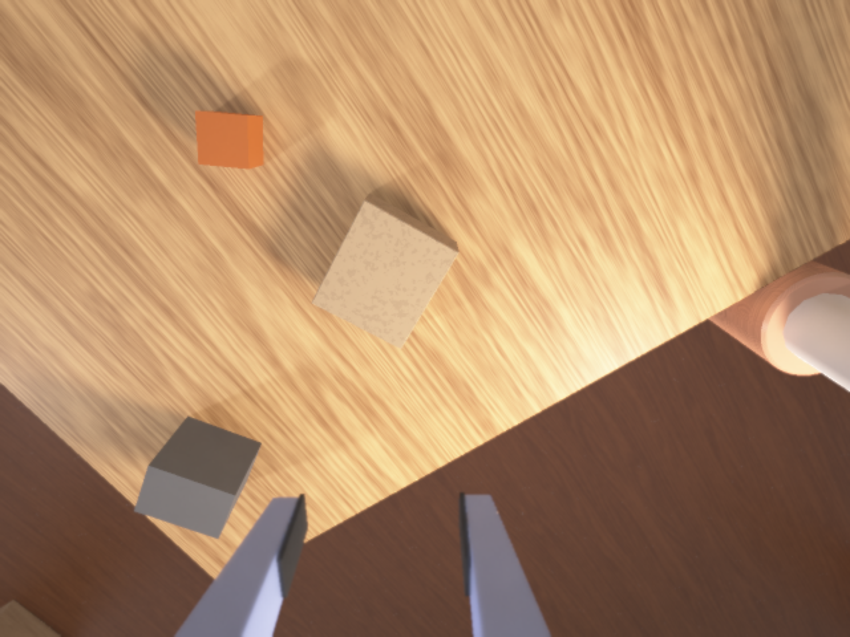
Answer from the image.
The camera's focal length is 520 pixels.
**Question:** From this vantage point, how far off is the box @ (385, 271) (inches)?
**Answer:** 15.3 in

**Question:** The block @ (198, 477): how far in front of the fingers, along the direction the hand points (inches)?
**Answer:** 10.6 in

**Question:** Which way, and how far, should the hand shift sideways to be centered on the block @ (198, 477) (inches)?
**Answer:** 6.9 in left

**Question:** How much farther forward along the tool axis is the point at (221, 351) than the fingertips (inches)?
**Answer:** 13.1 in

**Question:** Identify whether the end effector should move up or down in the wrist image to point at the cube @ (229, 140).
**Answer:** up

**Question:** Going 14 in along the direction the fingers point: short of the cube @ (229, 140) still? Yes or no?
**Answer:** no

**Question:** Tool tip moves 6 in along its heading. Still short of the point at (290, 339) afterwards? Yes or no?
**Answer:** yes

